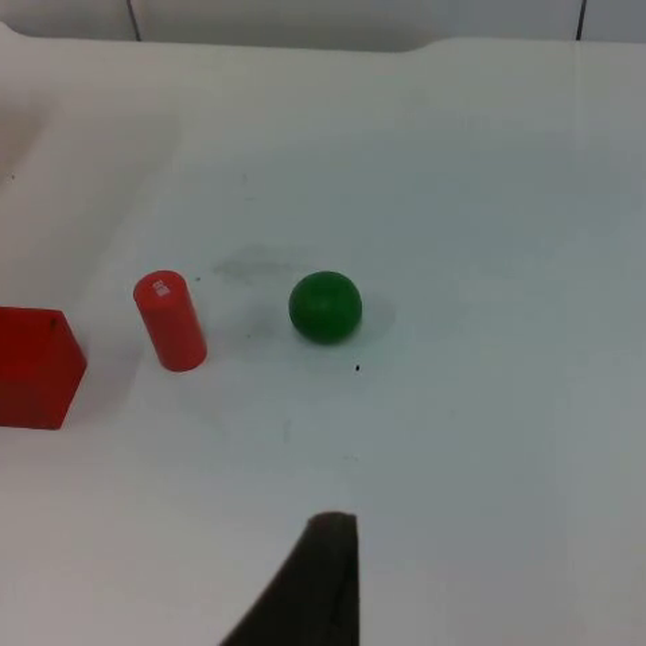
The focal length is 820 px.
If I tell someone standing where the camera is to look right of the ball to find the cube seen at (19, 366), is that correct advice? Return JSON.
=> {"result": "no"}
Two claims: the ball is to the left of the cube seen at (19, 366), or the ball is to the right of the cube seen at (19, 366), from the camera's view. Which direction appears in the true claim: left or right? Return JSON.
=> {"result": "right"}
